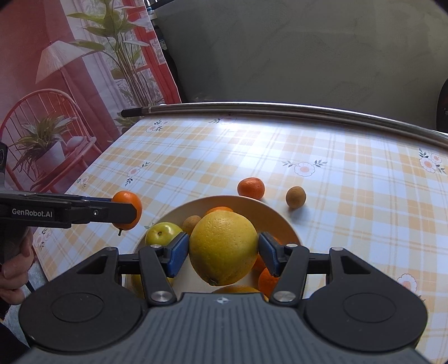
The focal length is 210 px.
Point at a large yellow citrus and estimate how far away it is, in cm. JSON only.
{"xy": [224, 246], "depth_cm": 12.1}
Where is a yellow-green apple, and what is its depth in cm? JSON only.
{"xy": [162, 234], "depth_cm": 21.5}
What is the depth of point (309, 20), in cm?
85.2
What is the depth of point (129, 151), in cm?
46.4
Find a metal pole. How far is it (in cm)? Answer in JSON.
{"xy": [280, 108], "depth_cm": 39.8}
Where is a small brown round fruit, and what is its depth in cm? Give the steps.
Pixel: (295, 198)
Edges: (290, 187), (300, 207)
Size in pixels = √((300 − 290)² + (207 − 187)²) = 22 px
Actual size ≈ 2.7 cm
Distance = focal length × actual size / size in pixels = 210 × 2.7 / 22 = 25.8 cm
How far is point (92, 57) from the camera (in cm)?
61.9
